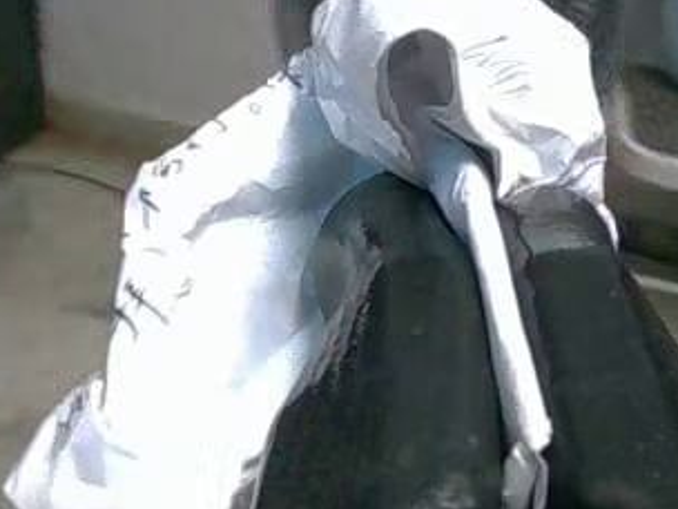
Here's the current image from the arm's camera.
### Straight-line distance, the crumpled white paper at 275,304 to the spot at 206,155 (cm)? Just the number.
2.1

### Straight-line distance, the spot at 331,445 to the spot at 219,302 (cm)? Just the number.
5.1

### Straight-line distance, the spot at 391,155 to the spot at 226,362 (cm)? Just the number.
3.3

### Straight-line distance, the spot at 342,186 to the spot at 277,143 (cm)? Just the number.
1.0

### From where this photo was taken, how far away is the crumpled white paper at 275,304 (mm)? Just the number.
113

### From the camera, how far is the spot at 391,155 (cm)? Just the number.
9.3

